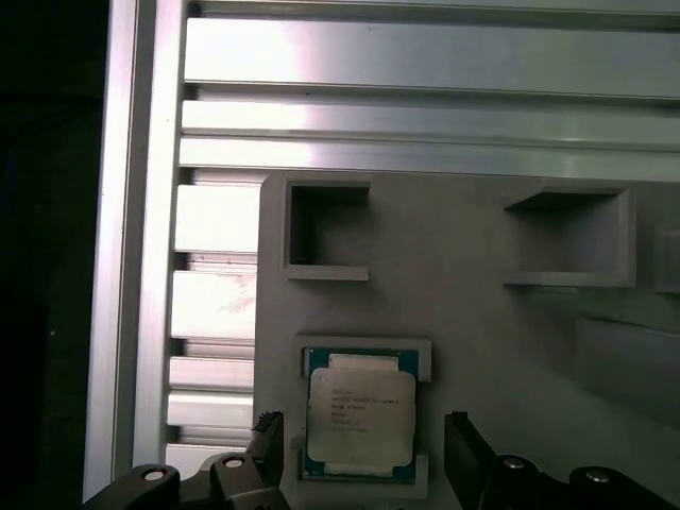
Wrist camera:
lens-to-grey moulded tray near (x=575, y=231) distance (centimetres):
17.4
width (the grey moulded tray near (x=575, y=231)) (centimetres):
4.7
